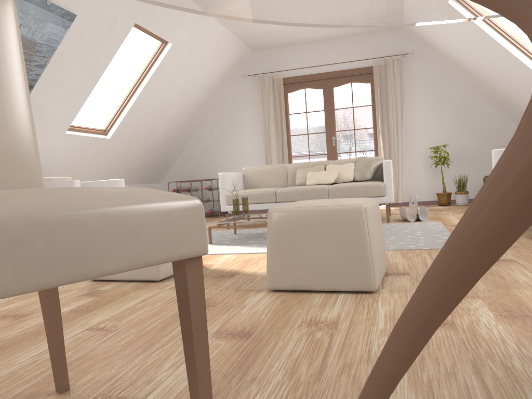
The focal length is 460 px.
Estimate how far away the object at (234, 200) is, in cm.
425.3
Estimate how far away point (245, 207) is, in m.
4.311
